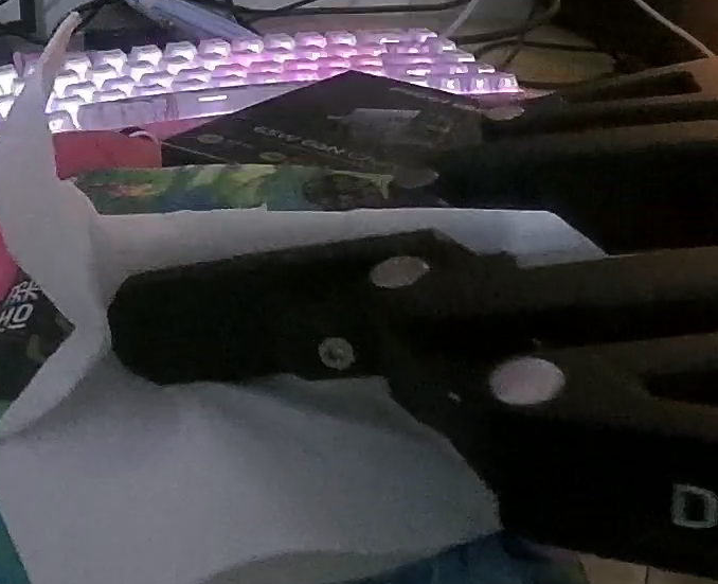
How far away from the viewer does the spot at (137,119) sit? Its depth is about 31.0 cm.
Could you work out the distance between the spot at (53,452) and the spot at (117,356)? approx 1.6 cm
what is distance of the spot at (364,340) to the camera The depth is 9.9 cm.
please estimate depth for the spot at (552,295) It's about 8.5 cm away.
